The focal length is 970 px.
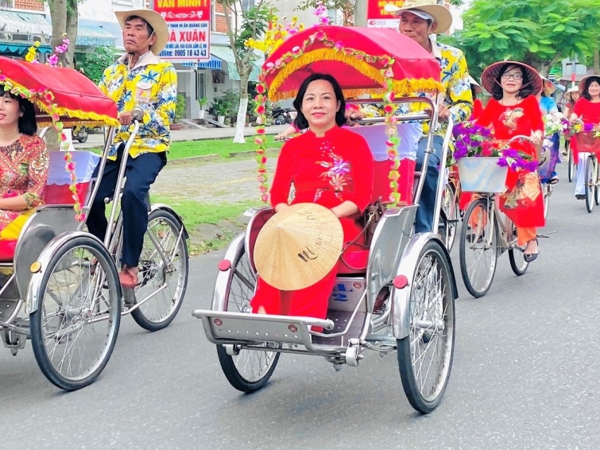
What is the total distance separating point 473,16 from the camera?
1951 cm

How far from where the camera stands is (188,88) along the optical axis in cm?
4044

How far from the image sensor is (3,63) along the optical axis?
5.06 meters

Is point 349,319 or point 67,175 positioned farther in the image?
point 67,175

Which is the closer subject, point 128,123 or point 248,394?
point 248,394

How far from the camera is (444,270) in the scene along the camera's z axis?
16.2 feet

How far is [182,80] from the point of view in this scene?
40.6 meters

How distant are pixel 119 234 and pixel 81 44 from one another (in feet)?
85.2

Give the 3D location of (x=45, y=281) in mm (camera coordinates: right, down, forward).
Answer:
(-1237, 276, 4756)

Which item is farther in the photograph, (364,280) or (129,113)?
(129,113)

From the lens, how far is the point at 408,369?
4.27 m

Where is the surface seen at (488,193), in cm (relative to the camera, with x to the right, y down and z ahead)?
(147, -24, 751)

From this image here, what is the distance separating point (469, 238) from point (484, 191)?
0.41 metres

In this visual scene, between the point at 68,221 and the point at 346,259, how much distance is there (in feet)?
5.71

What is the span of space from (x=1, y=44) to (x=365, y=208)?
77.7 ft

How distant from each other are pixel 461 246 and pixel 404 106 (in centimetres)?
113

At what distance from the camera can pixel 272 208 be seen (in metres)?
4.86

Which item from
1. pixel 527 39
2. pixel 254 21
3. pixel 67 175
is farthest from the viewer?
pixel 254 21

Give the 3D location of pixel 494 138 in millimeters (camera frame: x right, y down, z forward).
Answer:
(1539, -681, 7597)

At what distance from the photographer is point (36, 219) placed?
16.9 feet

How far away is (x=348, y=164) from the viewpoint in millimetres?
4816

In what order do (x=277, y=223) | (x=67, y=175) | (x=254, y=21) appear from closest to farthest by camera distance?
(x=277, y=223) → (x=67, y=175) → (x=254, y=21)

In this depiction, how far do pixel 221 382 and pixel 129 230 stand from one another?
1347 millimetres
